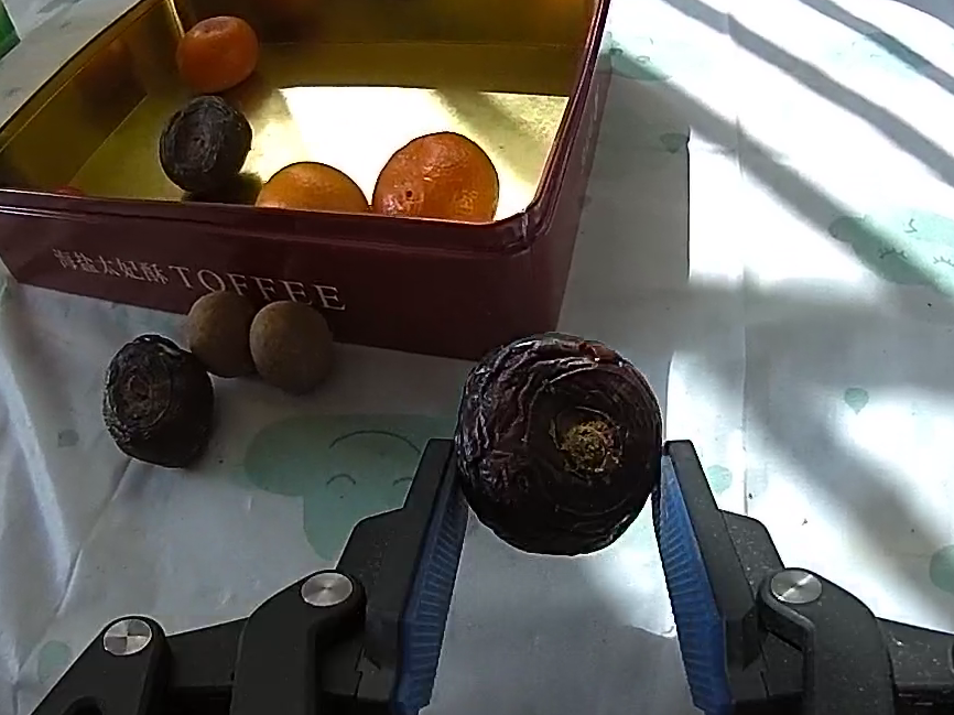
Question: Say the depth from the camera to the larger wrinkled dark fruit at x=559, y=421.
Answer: 10.7 centimeters

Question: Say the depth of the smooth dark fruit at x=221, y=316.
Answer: 17.5 centimeters

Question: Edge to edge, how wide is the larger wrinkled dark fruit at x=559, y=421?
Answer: 3.4 centimeters

